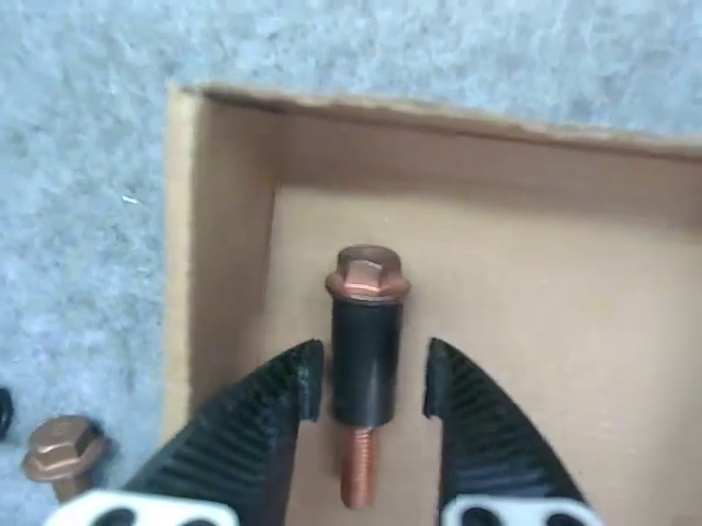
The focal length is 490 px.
Give the depth of the sleeved bolt at (366, 329) relative to the camera. Reply in plain English. Close to 4.4 inches.
Point (565, 307) — depth? Reply in plain English. 5.3 inches or so.
I'd like to know which is nearer the camera: point (542, 158) or point (672, 500). Reply in plain English. It's point (542, 158).
I'm wondering how far the sleeved bolt at (366, 329) is from point (519, 53). Reply in plain English. ~3.0 inches
How far do you reckon point (565, 307) is from point (120, 78)? Reply in plain English. That's roughly 5.1 inches.
Estimate, in the real 3D scene, the distance from point (672, 500) to point (510, 208). Reply in plain English. 4.1 inches or so.
